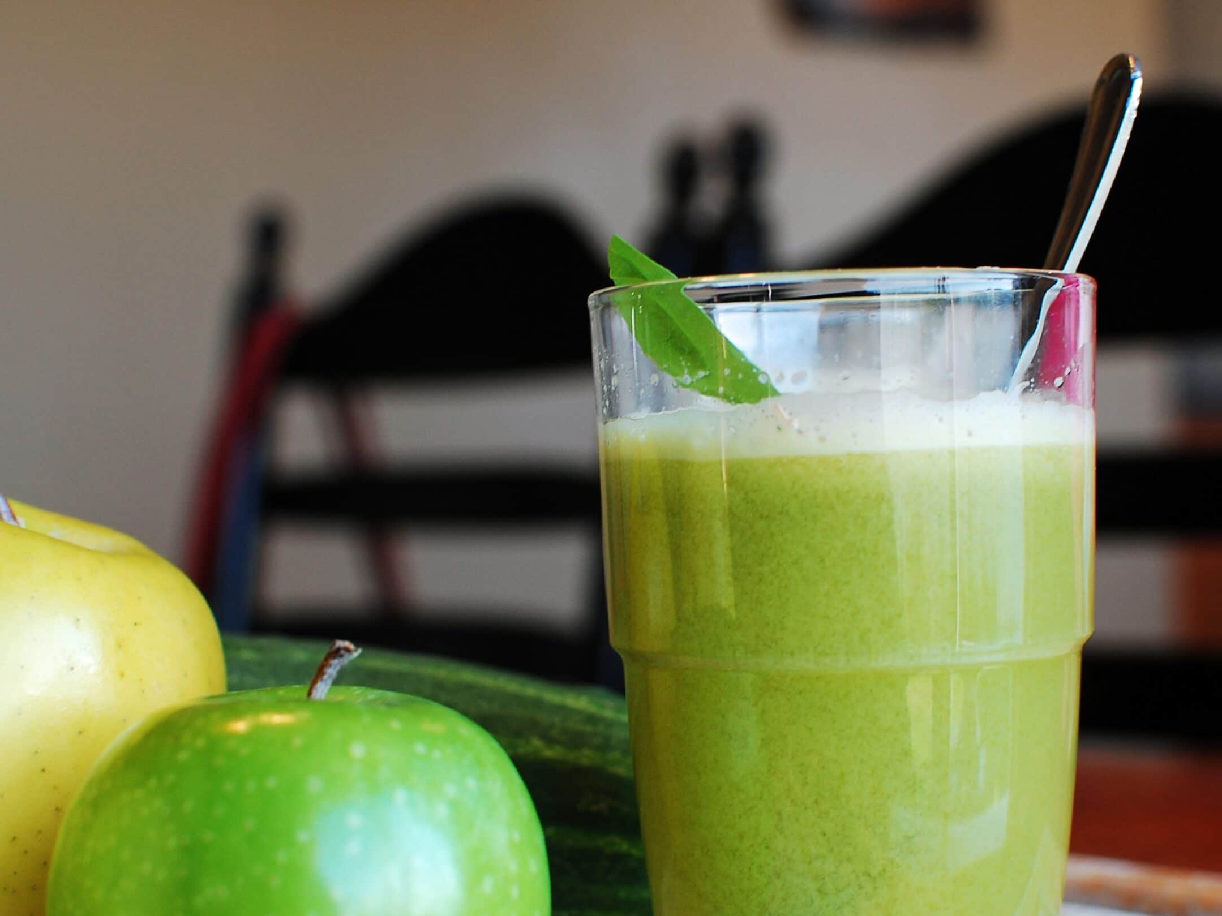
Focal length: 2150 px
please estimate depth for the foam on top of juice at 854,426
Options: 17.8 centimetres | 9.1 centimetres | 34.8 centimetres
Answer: 34.8 centimetres
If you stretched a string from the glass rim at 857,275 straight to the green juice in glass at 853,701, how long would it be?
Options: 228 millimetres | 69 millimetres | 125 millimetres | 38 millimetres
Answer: 69 millimetres
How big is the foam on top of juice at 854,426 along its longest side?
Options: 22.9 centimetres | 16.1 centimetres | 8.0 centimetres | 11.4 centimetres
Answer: 8.0 centimetres
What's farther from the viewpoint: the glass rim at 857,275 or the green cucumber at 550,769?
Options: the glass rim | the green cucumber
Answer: the green cucumber
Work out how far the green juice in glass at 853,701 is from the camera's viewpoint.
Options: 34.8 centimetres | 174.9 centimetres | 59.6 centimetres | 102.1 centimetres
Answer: 34.8 centimetres
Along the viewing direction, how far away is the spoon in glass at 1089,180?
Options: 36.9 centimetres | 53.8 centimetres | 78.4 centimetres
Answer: 36.9 centimetres
